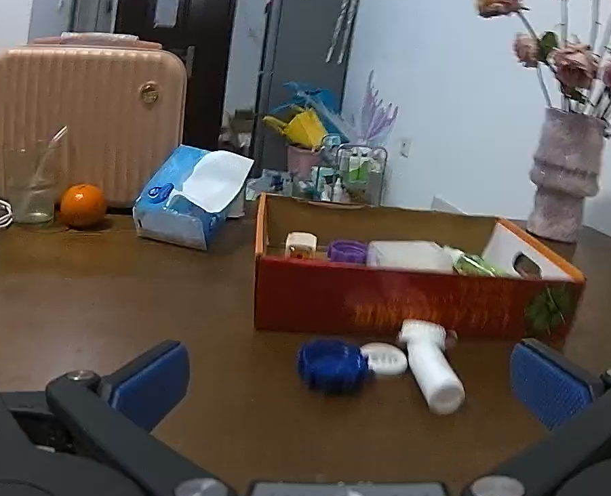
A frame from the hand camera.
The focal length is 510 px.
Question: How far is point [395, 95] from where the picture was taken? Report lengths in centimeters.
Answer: The camera is 233.7 cm from point [395, 95].

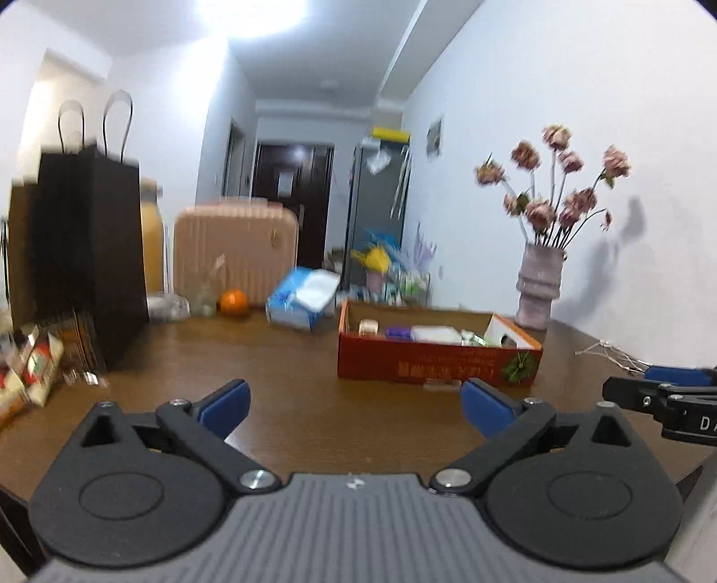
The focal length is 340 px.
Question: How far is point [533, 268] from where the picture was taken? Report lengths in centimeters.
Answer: The camera is 83.7 cm from point [533, 268].

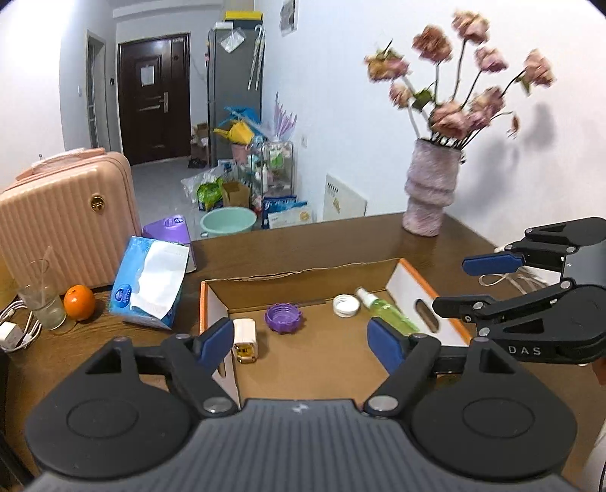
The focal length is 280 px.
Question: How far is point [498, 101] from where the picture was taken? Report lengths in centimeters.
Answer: The camera is 42.1 cm from point [498, 101].

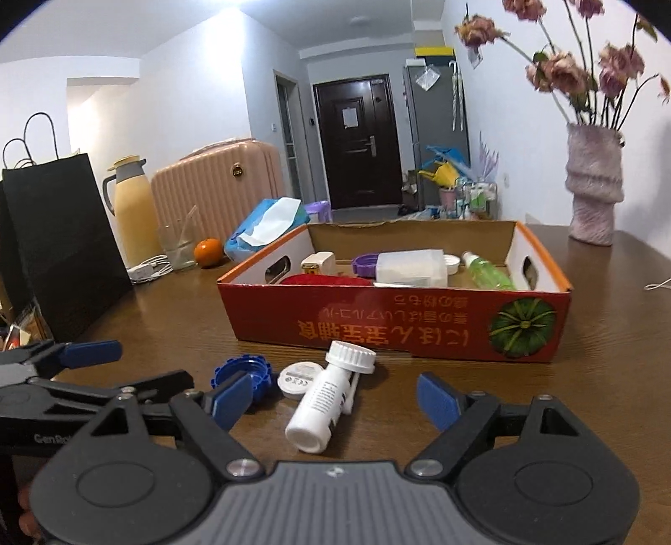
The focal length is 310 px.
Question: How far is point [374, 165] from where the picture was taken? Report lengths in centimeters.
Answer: The camera is 446.9 cm from point [374, 165].

